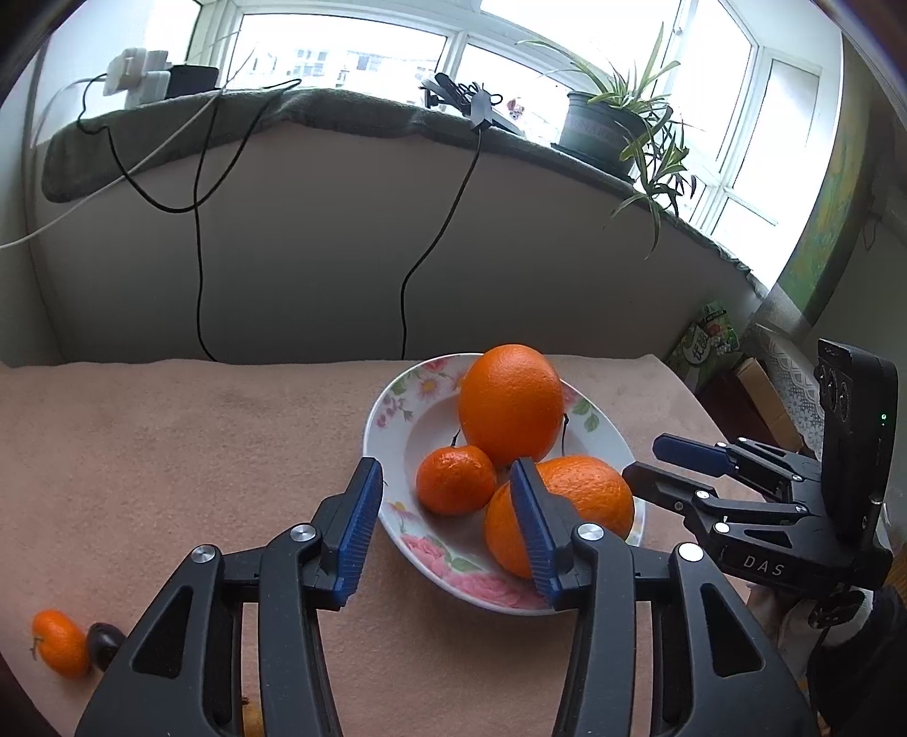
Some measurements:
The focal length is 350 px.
which nearer the floral plate vs the small mandarin ... The small mandarin
width (the small mandarin) ... 4.2 cm
line length the floral plate @ (x=397, y=392) to the small mandarin @ (x=457, y=479) ... 7.0 cm
